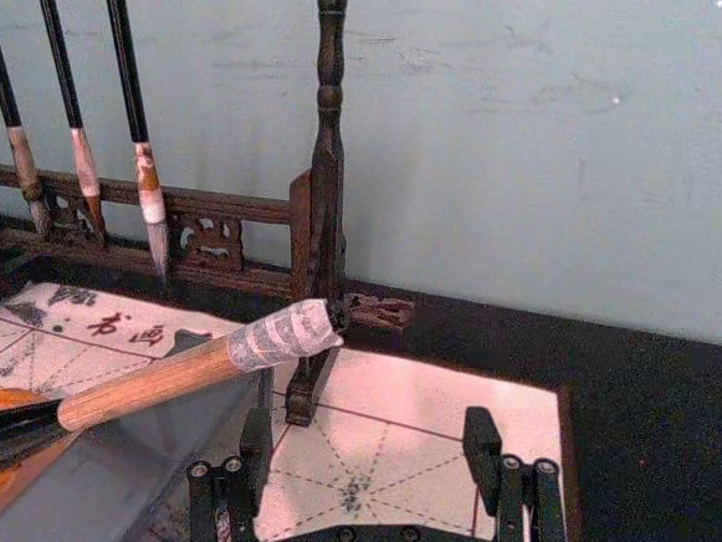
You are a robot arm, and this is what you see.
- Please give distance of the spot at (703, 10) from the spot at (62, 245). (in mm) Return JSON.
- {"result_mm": 399}
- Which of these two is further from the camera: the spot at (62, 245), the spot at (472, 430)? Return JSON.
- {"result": "spot at (62, 245)"}
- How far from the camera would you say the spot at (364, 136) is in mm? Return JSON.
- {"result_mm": 349}
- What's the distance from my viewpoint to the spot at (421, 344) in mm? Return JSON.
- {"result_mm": 331}
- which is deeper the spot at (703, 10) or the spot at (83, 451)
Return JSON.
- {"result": "spot at (703, 10)"}
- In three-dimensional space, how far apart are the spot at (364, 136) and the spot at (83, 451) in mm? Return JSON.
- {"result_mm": 261}
